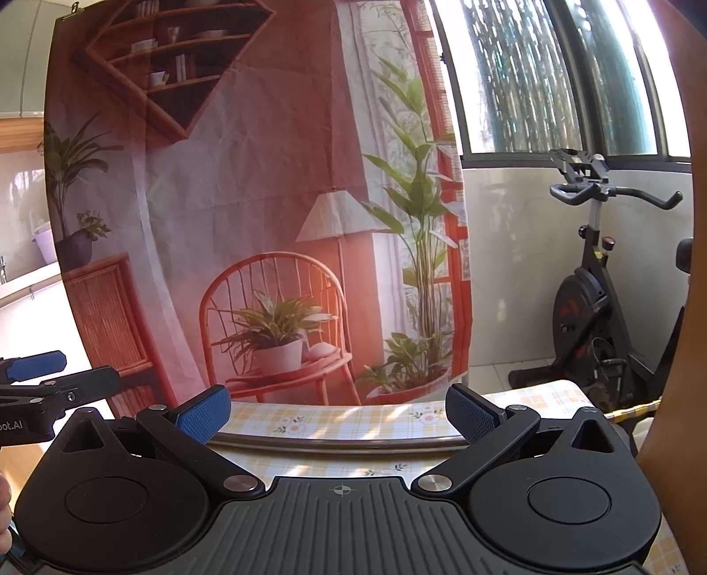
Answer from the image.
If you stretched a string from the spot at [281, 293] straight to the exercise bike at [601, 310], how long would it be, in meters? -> 1.072 meters
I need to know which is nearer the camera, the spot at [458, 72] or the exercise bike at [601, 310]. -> The exercise bike at [601, 310]
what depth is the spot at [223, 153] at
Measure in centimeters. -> 70.4 centimeters
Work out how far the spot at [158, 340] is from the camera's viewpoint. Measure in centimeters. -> 75.0 centimeters
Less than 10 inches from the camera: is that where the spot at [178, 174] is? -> No
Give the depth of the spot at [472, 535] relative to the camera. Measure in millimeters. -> 41 millimeters
